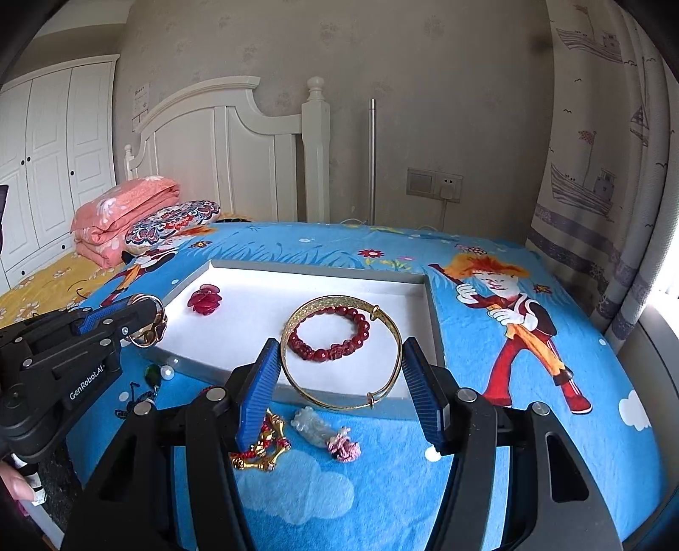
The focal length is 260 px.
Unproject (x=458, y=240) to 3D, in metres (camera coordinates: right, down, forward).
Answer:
(0.235, -0.080, 0.487)

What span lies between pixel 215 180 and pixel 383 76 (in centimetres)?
80.2

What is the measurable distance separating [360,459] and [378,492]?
1.12 inches

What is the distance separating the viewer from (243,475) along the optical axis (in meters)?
0.13

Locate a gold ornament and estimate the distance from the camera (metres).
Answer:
(149, 326), 0.159 metres

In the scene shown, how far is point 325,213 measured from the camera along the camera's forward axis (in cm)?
88.4

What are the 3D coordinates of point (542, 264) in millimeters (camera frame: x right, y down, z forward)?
(403, -32, 409)

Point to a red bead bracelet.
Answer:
(331,335)

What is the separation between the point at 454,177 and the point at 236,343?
0.75 meters

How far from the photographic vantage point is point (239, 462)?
0.444ft

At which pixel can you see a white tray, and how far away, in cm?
(318, 272), 31.7 cm

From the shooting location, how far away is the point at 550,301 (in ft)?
0.97

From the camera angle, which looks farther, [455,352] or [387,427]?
[455,352]

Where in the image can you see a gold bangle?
[297, 314]

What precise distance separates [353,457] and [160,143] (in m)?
1.59

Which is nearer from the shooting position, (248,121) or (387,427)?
(387,427)

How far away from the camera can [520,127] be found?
548mm

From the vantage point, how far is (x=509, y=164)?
2.030 ft

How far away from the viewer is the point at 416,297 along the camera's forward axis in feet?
0.98

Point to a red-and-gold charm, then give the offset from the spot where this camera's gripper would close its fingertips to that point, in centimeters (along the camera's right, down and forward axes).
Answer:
[263, 445], offset (-5.4, 7.7, 1.8)

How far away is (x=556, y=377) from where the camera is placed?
182 millimetres

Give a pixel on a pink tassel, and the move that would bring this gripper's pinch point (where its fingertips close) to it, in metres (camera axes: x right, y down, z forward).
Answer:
[343,447], offset (0.001, 0.070, 0.014)

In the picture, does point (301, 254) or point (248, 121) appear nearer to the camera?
point (301, 254)
